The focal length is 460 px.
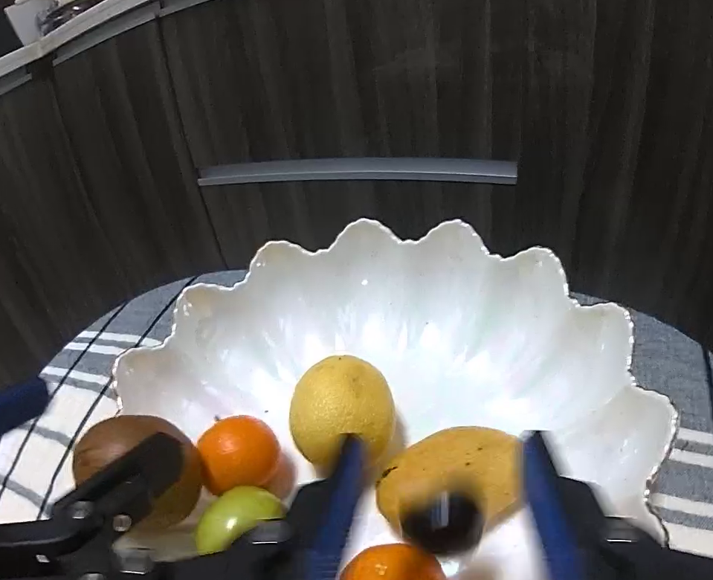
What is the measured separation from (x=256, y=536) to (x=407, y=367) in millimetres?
213

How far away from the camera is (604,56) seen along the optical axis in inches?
19.31

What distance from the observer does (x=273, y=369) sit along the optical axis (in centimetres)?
29.3

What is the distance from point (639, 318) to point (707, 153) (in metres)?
0.431

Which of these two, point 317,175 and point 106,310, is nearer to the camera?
point 317,175

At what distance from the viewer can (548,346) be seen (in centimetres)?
23.5

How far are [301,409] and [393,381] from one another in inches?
3.29

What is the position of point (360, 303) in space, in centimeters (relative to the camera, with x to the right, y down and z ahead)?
(0.3, 0.9, 30.1)

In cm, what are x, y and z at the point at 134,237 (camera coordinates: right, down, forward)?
(-54.1, -13.2, 101.5)

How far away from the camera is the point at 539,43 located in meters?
0.517

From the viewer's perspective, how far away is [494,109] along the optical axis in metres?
0.601

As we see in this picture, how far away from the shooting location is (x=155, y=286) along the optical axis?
110.9 centimetres

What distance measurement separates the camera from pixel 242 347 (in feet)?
0.954

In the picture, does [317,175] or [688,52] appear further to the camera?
[317,175]

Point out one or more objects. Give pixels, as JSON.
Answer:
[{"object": "blurred dark round fruit", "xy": [440, 523]}]

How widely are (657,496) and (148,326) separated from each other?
1.331ft

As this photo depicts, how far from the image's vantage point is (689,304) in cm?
65.9

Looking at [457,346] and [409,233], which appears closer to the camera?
[457,346]
